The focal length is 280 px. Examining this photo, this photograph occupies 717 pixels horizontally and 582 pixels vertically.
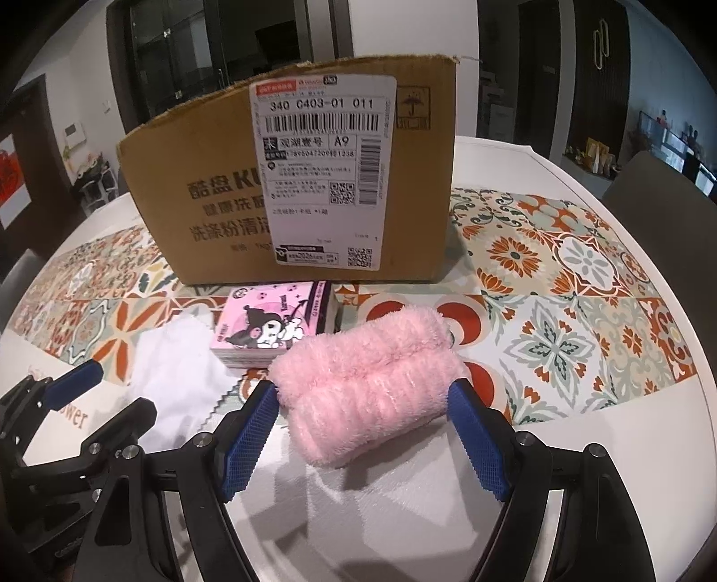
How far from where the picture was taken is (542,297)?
0.181 m

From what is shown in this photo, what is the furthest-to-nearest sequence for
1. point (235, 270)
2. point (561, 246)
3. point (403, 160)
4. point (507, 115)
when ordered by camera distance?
point (507, 115) → point (561, 246) → point (235, 270) → point (403, 160)

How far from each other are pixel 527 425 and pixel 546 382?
0.106 ft

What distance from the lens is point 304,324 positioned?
0.144 meters

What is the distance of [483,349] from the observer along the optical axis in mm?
158

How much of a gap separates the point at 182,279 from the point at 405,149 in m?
0.212

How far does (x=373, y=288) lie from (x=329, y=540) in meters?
0.163

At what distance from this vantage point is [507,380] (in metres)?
0.143

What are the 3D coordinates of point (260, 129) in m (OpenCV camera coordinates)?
(-0.054, -0.094, 0.116)

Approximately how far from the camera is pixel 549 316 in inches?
6.65

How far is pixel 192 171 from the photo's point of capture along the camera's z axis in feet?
0.437

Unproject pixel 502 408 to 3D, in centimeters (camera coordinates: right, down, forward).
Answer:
(7.7, 5.5, 13.2)

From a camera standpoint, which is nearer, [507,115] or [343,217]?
[343,217]

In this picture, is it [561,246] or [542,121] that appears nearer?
[561,246]

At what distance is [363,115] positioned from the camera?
0.362 feet

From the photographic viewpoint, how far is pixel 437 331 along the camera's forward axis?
118mm

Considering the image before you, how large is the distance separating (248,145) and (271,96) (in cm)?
3.1
